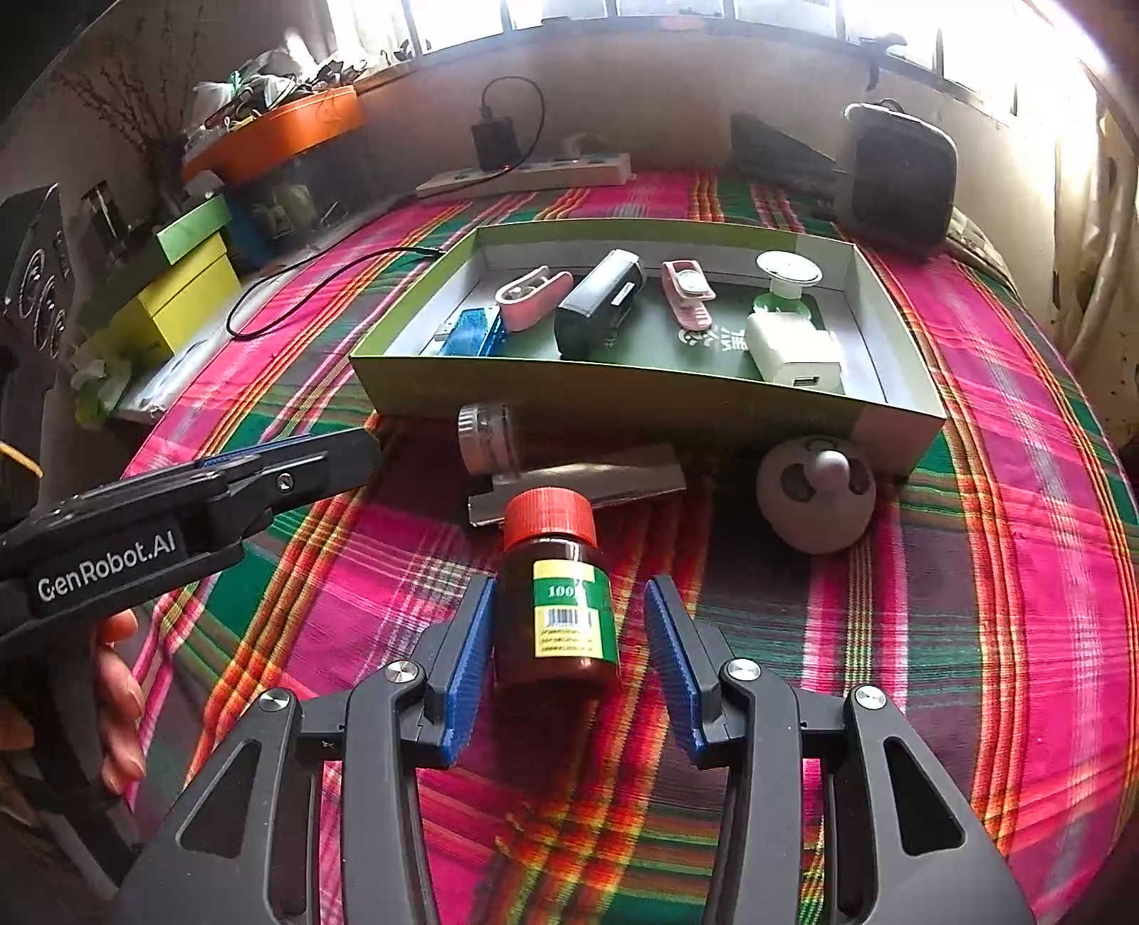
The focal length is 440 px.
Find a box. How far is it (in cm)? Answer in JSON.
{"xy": [658, 383], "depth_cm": 14.1}
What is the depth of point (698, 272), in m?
0.20
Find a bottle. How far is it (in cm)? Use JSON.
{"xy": [555, 630], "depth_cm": 9.7}
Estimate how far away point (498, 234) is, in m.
0.25
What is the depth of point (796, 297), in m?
0.19
